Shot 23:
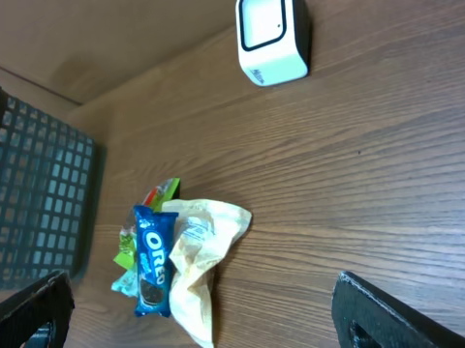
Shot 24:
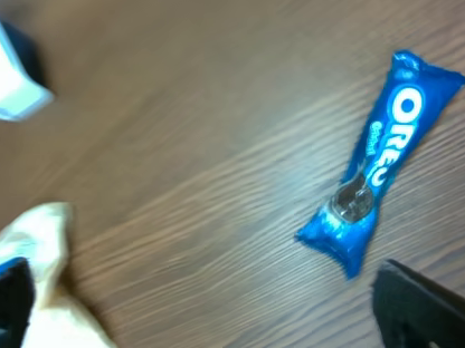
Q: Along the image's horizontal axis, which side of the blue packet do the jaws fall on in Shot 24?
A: Left.
